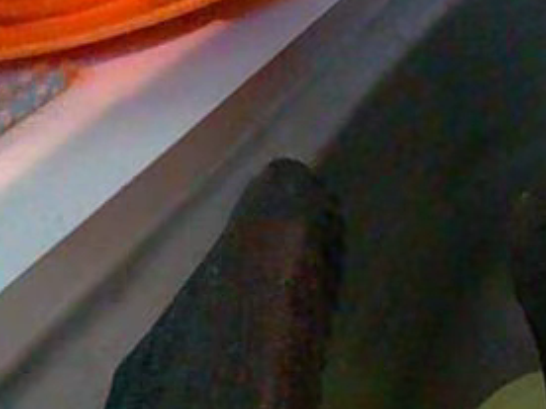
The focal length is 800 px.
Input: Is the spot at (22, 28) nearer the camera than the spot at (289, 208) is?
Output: no
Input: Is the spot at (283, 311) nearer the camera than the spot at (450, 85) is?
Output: yes
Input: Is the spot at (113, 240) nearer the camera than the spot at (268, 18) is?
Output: yes
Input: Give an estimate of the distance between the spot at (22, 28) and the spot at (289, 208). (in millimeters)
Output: I get 234 mm.
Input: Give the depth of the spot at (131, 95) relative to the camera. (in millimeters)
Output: It's roughly 253 mm from the lens.
